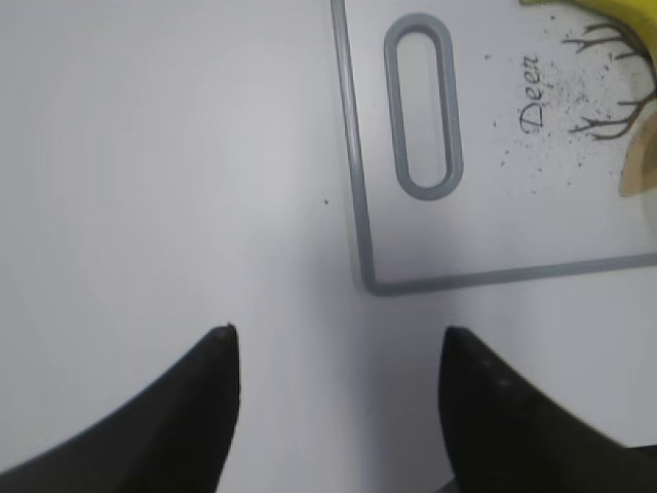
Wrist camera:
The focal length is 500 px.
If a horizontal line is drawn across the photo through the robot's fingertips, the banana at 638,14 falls above it.
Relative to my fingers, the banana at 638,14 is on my right.
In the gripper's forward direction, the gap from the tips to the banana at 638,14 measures 0.201m.
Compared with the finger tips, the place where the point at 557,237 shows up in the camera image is higher.
